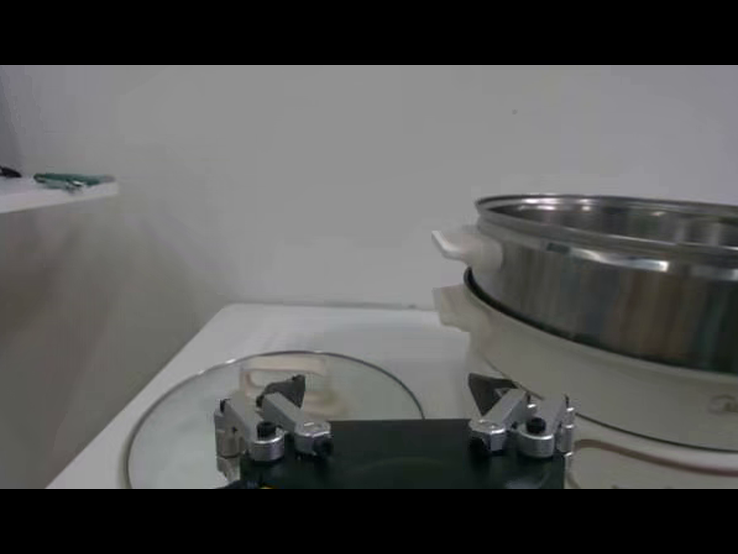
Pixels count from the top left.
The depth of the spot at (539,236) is 0.27m.
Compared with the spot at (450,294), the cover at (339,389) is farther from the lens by 0.08m.
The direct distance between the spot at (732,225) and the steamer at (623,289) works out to 0.27m.
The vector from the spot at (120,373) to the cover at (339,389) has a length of 0.55m.
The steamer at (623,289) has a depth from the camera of 0.24m.
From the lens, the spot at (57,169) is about 0.67m away.
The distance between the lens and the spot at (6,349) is 0.77m.
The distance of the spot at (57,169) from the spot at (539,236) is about 0.77m.
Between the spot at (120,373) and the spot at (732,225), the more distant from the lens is the spot at (120,373).
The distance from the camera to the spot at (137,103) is 0.64m.
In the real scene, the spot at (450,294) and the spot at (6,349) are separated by 0.88m, point to point.
